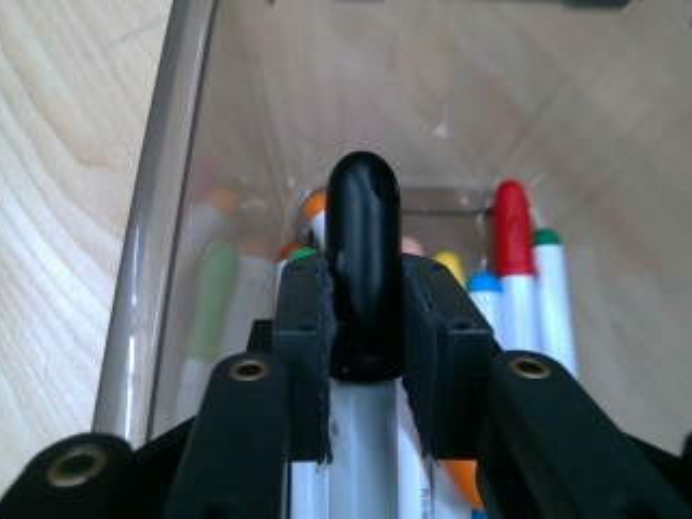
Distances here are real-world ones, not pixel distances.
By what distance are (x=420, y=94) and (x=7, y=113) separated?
21.3cm

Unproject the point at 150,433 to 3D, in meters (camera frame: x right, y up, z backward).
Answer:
(-0.032, -0.029, -0.076)

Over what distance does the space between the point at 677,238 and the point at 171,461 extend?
0.253m

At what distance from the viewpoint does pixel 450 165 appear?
226mm

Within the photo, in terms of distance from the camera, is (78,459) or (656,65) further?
(656,65)

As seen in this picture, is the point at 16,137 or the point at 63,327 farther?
the point at 16,137

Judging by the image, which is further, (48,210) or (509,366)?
(48,210)

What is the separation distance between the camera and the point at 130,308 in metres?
0.083

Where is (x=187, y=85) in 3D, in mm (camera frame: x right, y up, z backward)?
(-34, 38, -100)

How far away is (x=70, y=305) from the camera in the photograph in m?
0.209

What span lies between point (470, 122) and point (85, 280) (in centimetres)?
18.7

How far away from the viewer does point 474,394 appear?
7.7cm

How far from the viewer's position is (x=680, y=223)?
236 millimetres

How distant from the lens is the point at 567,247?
0.740 ft

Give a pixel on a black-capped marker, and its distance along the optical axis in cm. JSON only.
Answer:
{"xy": [364, 249], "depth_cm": 10.0}

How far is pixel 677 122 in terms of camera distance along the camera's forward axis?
0.252 metres

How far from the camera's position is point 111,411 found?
0.077 metres

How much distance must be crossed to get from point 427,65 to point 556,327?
0.120 m
